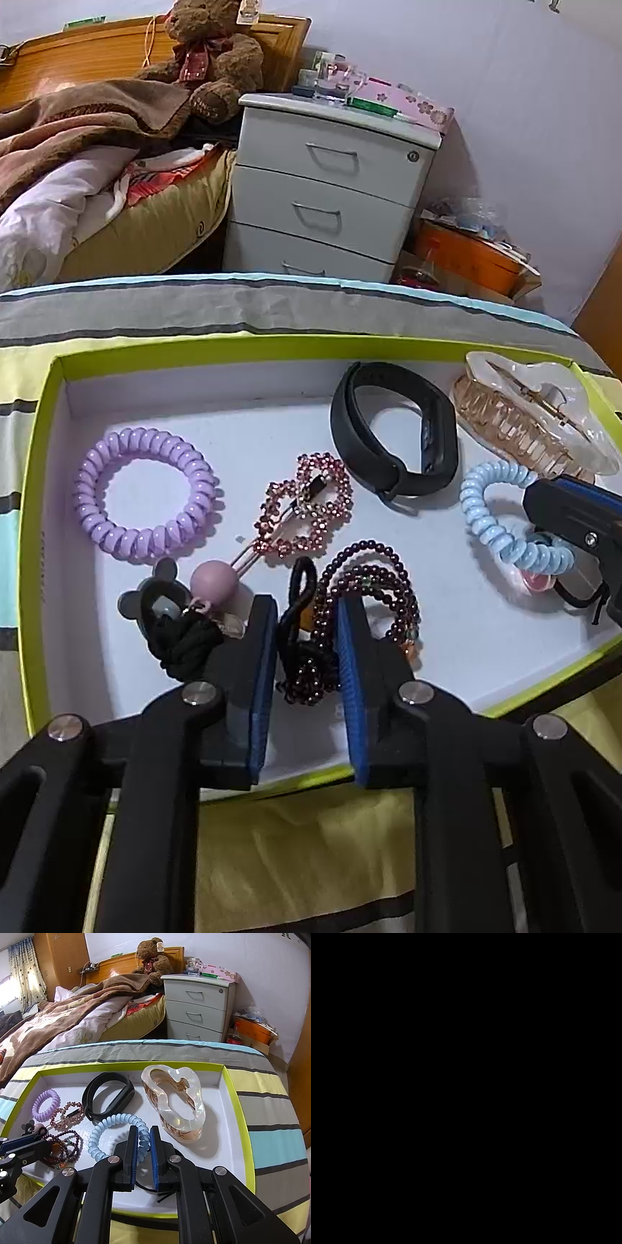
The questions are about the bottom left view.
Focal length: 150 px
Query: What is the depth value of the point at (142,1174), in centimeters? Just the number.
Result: 11.5
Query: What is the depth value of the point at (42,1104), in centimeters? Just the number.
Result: 17.4
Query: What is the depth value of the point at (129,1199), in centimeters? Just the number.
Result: 9.9
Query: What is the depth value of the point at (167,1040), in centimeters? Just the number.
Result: 26.3
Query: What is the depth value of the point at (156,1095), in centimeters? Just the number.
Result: 13.3
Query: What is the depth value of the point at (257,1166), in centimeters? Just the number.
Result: 10.8
